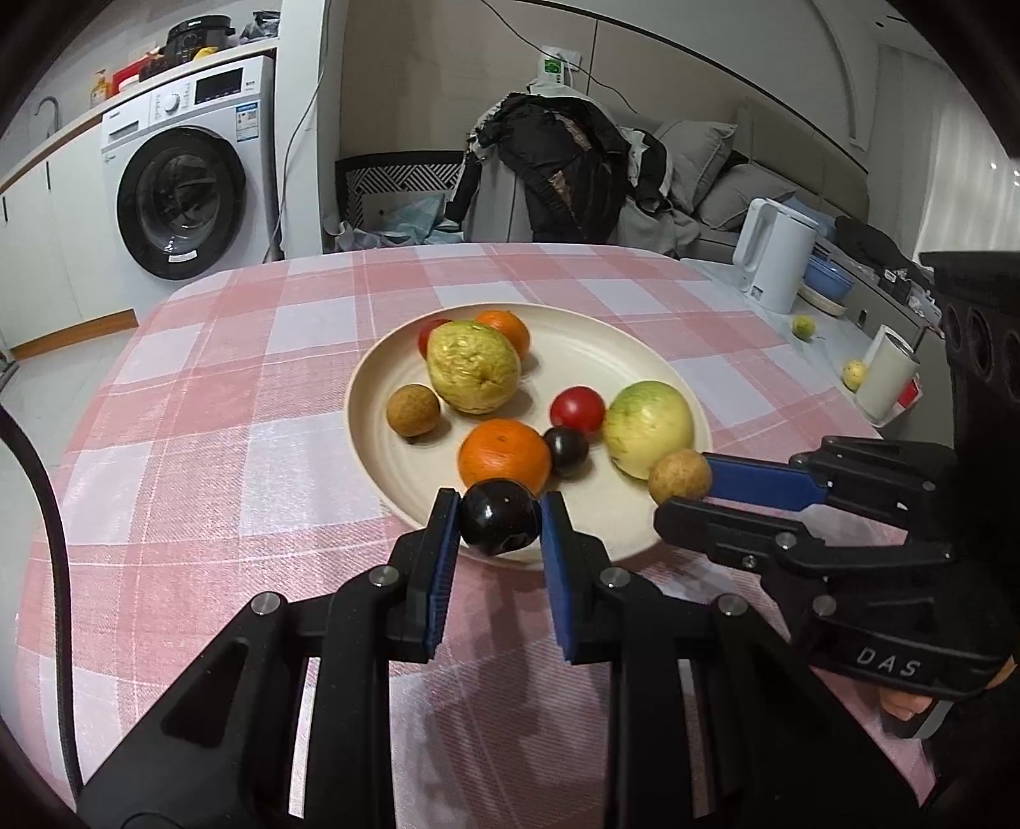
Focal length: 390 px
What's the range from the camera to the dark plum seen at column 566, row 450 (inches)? Its depth is about 7 inches.
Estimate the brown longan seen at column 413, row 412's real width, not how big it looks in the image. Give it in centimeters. It measures about 3 centimeters.
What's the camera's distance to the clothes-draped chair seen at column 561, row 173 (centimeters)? It's roughly 78 centimeters from the lens.
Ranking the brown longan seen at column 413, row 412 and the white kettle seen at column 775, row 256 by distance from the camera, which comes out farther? The white kettle, I'd say.
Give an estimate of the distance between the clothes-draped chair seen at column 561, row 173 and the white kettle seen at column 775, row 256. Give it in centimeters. It's about 50 centimeters.
